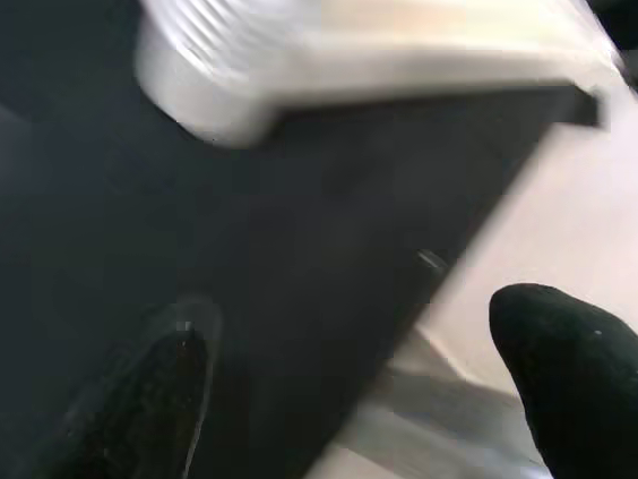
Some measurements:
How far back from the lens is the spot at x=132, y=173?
18.8 cm
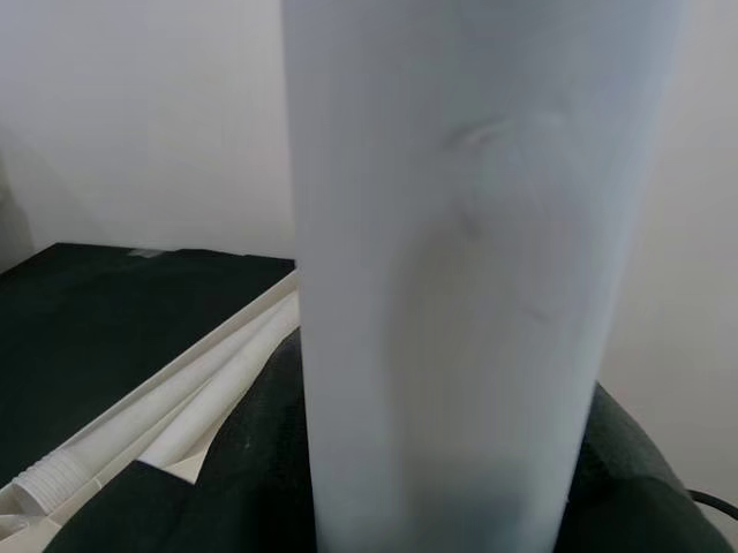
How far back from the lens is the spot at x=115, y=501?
6.3 cm
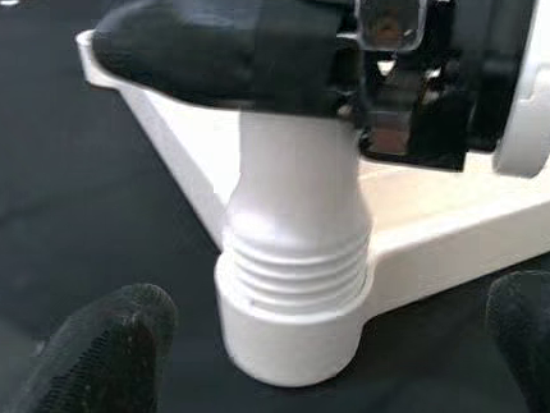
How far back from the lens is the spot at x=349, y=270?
17.3 cm
